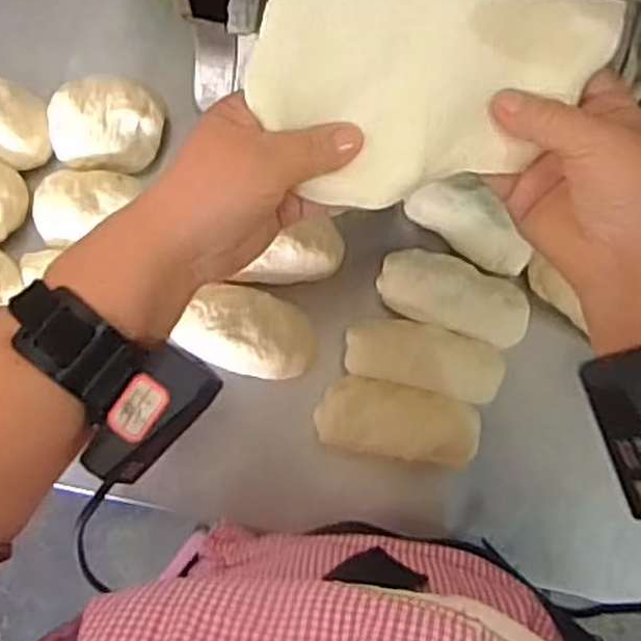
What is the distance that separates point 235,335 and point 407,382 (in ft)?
0.398

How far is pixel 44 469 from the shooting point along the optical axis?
34.9cm

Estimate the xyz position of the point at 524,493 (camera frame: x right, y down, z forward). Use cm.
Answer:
(14.4, 12.5, 58.7)

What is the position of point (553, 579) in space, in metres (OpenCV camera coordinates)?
(0.161, 0.181, 0.571)

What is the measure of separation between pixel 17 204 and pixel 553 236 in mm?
371

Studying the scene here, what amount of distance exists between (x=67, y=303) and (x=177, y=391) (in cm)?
6.4

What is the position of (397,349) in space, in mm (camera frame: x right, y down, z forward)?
(50, 20, 545)

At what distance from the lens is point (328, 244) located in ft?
1.858

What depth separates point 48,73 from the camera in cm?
60.9

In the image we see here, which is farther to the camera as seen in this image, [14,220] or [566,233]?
[14,220]

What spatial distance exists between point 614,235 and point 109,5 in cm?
44.5

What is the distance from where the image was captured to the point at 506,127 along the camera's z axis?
39.1 centimetres

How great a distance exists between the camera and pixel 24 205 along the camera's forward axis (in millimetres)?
563

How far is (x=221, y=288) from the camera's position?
557 millimetres

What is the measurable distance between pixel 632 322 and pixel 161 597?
236 mm

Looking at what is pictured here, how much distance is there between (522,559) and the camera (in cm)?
58.2

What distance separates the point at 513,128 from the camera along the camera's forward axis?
15.32 inches

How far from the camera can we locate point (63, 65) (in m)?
0.614

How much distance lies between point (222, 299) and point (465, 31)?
25.1 centimetres
